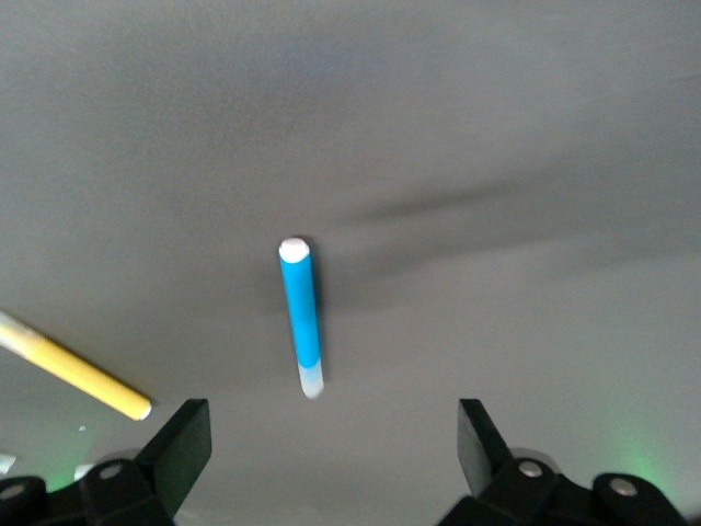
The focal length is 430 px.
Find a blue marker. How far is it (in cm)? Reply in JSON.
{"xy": [302, 319], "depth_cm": 24.2}
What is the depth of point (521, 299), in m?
0.24
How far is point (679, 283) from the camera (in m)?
0.22
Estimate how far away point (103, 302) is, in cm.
25.6
